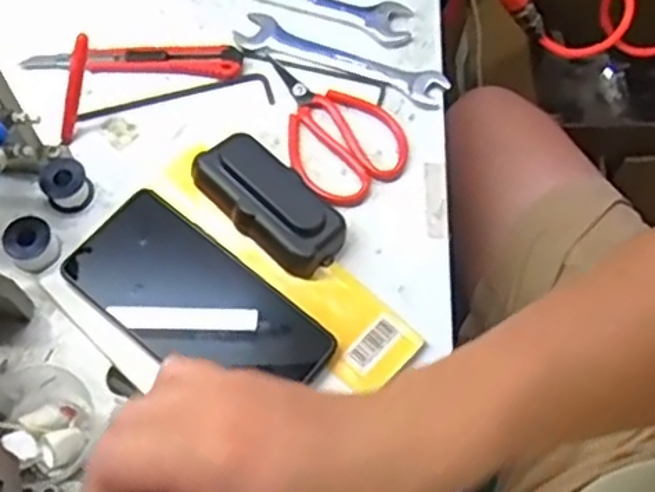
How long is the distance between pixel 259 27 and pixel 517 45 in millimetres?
447

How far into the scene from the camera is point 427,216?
53.7cm

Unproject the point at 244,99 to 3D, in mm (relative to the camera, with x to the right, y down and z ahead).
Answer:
(-59, -104, 567)

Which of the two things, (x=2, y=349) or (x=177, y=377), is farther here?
(x=2, y=349)

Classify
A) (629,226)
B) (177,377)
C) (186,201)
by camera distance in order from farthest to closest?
(629,226) → (186,201) → (177,377)

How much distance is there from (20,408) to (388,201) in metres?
0.263

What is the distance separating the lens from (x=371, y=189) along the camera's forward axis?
1.787 ft

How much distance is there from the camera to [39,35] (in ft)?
1.925

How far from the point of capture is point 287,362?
494 mm

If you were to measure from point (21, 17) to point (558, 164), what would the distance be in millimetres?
440

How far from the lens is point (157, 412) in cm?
30.3

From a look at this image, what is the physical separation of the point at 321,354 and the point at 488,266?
0.716ft

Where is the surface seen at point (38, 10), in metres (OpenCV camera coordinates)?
(-0.216, -0.176, 0.596)

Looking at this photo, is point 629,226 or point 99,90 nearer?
point 99,90

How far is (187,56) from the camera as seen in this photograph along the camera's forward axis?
22.56 inches

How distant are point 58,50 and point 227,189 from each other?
183mm

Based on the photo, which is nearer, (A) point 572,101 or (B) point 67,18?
(B) point 67,18

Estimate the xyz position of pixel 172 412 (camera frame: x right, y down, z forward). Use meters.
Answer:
(-0.057, 0.061, 0.299)

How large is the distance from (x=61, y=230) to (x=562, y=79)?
0.797m

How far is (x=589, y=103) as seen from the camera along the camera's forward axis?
3.683 ft

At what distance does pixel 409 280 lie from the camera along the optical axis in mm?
519

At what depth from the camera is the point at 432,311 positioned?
51.0cm

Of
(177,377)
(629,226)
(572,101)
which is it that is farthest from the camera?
(572,101)
